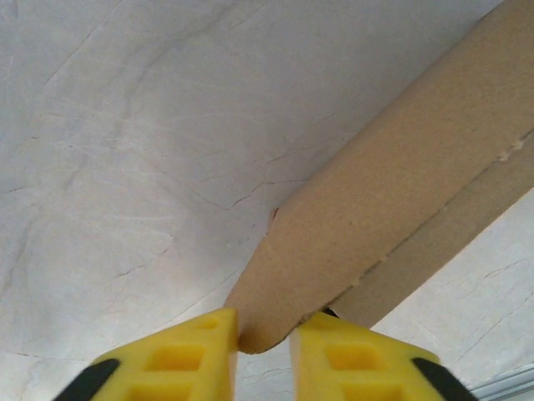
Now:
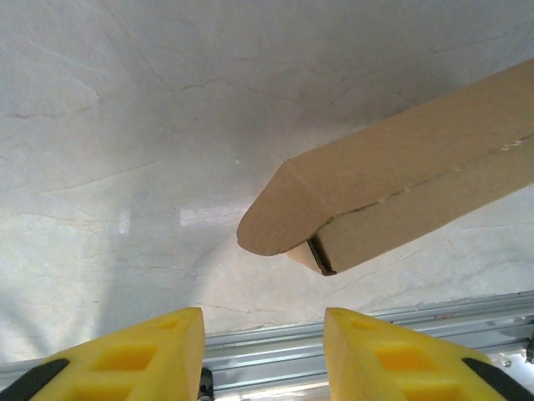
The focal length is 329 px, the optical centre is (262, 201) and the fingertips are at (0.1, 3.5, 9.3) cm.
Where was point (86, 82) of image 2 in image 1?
[160, 229]
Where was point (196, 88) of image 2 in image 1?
[245, 199]
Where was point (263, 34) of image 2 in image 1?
[284, 132]
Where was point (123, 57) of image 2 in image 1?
[181, 199]
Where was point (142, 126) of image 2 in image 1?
[212, 248]
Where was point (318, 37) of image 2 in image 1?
[334, 111]
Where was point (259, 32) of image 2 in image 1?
[280, 132]
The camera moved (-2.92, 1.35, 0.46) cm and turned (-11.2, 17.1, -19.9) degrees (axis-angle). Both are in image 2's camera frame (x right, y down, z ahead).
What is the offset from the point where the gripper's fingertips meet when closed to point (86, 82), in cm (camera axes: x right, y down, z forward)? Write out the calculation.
Same point in image 1: (160, 229)
Lens distortion: small
With the camera's turn undone = (160, 229) rotated by (11.2, -17.1, 19.9) degrees = (45, 103)
Parallax in x = 45 - 86 = -41 px
Pixels from centre = 45 - 262 = -217 px
Depth = (focal length * move right - pixels from centre * move ahead) / parallax = (329 * (-2.92) - (-217) * 0.46) / (-41) = (-960.68 - (-99.82)) / (-41) = -860.86 / (-41) = 21.0 cm
Right of the camera: about -11.4 cm
Down from the camera: about -7.7 cm
Offset = (right, down, depth) - fingertips = (-11.4, -7.7, 21.0) - (0.1, 3.5, 9.3) = (-11.5, -11.2, 11.7) cm
Would closing now pinch that exact spot? no
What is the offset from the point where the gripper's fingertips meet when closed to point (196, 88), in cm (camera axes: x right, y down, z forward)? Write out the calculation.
Same point in image 1: (245, 199)
Lens distortion: small
With the camera's turn undone = (245, 199) rotated by (11.2, -17.1, 19.9) degrees = (156, 108)
Parallax in x = 156 - 196 = -40 px
Pixels from centre = 156 - 262 = -106 px
Depth = (focal length * move right - pixels from centre * move ahead) / parallax = (329 * (-2.92) - (-106) * 0.46) / (-40) = (-960.68 - (-48.76)) / (-40) = -911.92 / (-40) = 22.8 cm
Right of the camera = (x - centre x) * depth / focal length = (196 - 262) * 22.8 / 329 = -4.6 cm
Down from the camera = (y - centre y) * depth / focal length = (88 - 201) * 22.8 / 329 = -7.8 cm
Offset = (right, down, depth) - fingertips = (-4.6, -7.8, 22.8) - (0.1, 3.5, 9.3) = (-4.7, -11.3, 13.5) cm
Would closing now pinch that exact spot? no
